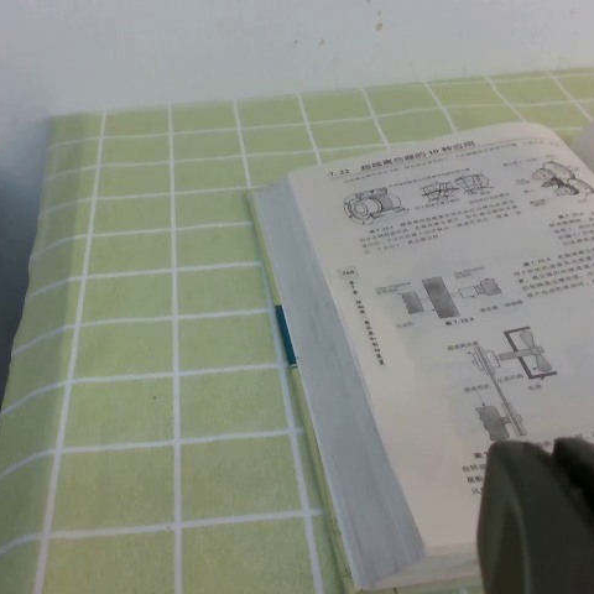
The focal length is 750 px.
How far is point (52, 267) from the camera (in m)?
0.43
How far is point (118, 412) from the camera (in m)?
0.34
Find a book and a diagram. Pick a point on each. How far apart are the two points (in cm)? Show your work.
Book: pixel (458, 277), depth ≈ 36.3 cm
Diagram: pixel (368, 207), depth ≈ 42.3 cm
Difference across the image ≈ 5.4 cm
Depth difference = 42.3 - 36.3 = 6.0 cm
Straight-line distance = sqrt(difference across the image^2 + depth difference^2) = sqrt(5.4^2 + 6.0^2) = 8.1 cm
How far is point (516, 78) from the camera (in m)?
0.59
